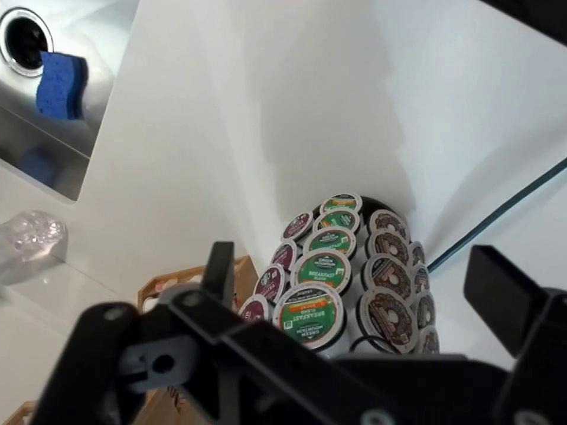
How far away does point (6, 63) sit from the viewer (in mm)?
779

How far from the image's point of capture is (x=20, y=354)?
0.662 meters

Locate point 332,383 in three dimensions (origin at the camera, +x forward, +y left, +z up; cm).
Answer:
(7.7, -0.9, -3.0)

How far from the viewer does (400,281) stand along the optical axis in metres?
0.397

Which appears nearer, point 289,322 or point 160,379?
point 160,379

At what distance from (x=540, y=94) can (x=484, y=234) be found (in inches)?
6.60

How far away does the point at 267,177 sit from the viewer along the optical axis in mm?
570

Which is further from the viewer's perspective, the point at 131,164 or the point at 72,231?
the point at 72,231

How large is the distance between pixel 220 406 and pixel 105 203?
596 millimetres

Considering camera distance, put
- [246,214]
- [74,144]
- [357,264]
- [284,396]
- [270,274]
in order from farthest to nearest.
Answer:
[74,144], [246,214], [270,274], [357,264], [284,396]

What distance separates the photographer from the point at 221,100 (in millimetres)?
552

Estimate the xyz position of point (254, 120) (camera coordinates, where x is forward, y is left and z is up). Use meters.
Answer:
(0.550, 0.038, 0.117)

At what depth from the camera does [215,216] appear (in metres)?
0.604

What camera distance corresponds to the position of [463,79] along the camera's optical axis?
1.592 feet

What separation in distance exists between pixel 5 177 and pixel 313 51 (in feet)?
1.684

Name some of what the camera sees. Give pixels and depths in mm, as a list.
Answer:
- green-faced pod (309, 315): 358 mm

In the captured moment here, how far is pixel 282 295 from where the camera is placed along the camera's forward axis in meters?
0.393

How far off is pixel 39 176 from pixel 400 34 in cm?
63.0
